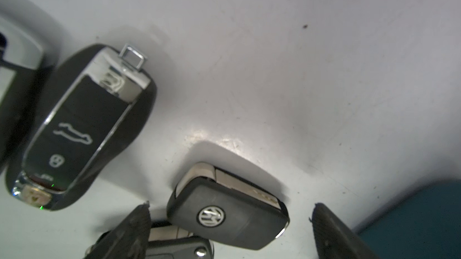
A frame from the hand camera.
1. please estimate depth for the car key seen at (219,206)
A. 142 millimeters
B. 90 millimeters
B
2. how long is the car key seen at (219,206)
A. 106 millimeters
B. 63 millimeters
B
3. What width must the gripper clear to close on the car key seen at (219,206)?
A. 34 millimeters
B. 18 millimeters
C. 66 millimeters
A
